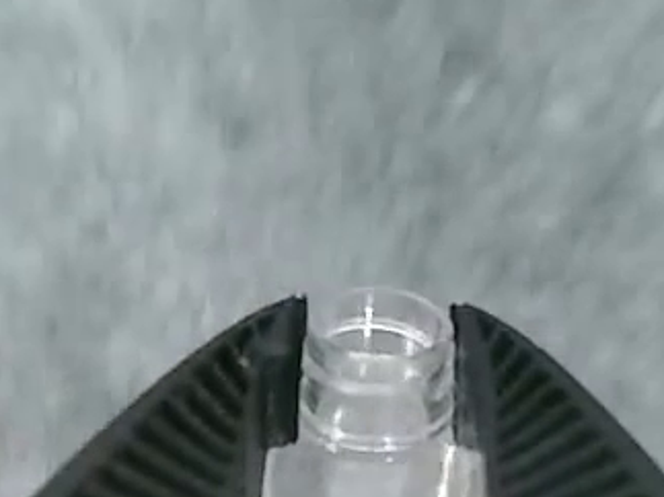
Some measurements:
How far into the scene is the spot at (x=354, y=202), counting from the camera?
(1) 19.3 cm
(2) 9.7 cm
(1) 19.3 cm

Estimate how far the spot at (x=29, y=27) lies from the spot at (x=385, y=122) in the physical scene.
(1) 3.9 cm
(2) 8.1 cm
(2) 8.1 cm

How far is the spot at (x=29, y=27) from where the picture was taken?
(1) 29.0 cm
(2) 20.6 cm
(2) 20.6 cm

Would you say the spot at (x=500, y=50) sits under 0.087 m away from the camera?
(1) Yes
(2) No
(2) No

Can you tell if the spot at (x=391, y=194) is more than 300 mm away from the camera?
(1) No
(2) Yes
(1) No

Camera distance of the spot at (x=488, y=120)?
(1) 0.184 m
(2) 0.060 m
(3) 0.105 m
(1) 0.184 m

